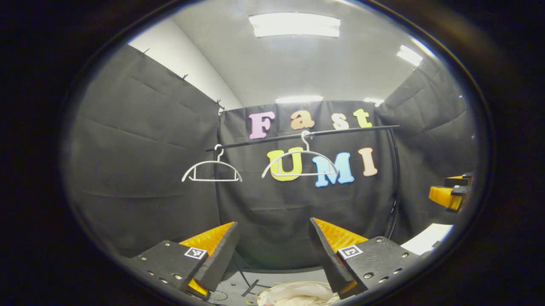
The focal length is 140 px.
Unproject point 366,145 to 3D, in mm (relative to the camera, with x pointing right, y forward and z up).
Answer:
(890, 1059, 102)

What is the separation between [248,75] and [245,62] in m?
0.406

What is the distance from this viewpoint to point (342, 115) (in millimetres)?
1211

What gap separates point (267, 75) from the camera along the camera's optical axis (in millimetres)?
2430

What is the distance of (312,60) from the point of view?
192.9cm

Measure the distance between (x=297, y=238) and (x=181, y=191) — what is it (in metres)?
1.006

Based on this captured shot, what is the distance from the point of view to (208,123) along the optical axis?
52.02 inches

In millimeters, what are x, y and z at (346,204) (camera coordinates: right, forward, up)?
(612, 926, -463)

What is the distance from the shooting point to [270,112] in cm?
140.2

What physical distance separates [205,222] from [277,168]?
81.6cm

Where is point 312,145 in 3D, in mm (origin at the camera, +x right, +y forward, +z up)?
(359, 1162, 96)

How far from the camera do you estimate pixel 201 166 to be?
3.535 ft

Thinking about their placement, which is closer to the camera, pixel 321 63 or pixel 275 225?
pixel 275 225

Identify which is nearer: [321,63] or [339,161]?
[339,161]

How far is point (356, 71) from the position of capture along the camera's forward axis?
181.8cm

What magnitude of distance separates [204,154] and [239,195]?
1.766 feet

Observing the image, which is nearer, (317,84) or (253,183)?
(253,183)

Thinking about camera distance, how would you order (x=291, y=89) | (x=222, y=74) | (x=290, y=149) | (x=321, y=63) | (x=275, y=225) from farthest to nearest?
1. (x=291, y=89)
2. (x=222, y=74)
3. (x=321, y=63)
4. (x=290, y=149)
5. (x=275, y=225)

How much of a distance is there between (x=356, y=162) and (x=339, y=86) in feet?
7.919

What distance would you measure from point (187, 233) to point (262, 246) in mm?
636

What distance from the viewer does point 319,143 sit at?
1155 mm

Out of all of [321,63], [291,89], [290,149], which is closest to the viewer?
[290,149]

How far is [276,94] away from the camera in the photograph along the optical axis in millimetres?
3017
